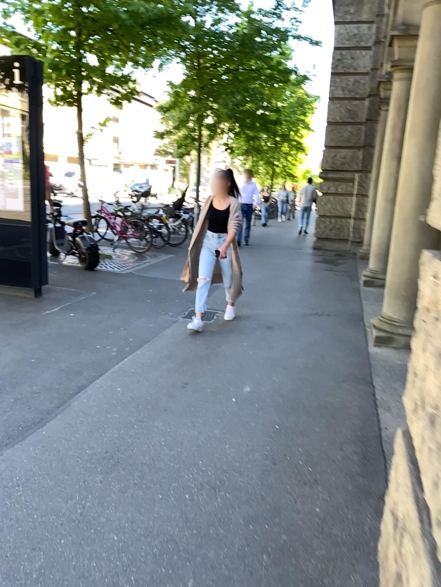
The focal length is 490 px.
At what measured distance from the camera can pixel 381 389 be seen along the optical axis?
3520mm

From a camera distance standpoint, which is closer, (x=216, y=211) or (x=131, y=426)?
(x=131, y=426)

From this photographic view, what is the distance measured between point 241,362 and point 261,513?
1929 mm

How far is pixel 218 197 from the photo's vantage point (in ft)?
15.6

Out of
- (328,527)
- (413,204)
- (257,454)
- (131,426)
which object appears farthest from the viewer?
(413,204)

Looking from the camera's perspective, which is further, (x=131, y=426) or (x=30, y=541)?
(x=131, y=426)

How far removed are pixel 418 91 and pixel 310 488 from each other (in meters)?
3.50

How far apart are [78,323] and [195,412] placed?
2123 mm

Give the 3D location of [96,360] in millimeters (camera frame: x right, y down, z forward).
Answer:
(-975, 533, 3842)

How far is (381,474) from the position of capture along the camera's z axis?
8.06 feet

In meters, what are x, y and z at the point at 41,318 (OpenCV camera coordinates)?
(-1.76, 0.26, 4.81)

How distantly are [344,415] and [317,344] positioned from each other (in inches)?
57.8

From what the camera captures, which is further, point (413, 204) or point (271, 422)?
point (413, 204)

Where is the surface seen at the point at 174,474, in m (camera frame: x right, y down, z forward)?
(-0.23, 0.89, 2.39)

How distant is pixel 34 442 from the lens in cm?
260

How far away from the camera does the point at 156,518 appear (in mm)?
2072

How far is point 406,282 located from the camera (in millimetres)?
4691

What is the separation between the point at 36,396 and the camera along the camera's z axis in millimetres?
3137

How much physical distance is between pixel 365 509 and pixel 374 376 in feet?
5.61

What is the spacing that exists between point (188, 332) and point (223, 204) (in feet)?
4.25

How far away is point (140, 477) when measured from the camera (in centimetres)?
236

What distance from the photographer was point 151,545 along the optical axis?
1.91 m

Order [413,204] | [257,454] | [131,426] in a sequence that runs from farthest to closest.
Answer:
[413,204] > [131,426] > [257,454]
